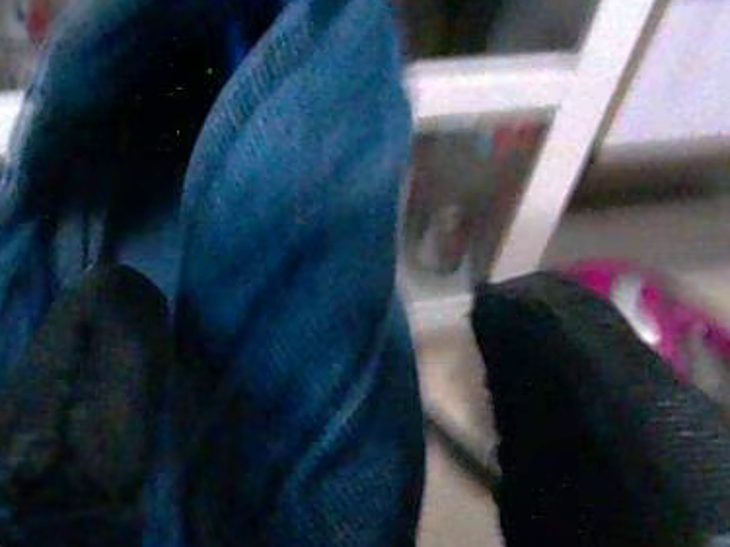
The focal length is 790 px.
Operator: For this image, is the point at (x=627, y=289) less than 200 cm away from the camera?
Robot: yep
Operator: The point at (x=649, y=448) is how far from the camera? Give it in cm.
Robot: around 7.0 cm
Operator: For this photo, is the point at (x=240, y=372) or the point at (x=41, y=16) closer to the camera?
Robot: the point at (x=240, y=372)
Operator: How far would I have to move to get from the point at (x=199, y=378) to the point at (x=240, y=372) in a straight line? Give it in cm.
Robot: around 0.7 cm
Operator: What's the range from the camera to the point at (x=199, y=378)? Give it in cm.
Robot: around 9.5 cm
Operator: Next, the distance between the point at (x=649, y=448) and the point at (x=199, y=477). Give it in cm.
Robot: around 5.2 cm
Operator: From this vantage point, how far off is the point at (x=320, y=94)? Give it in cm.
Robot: around 8.9 cm
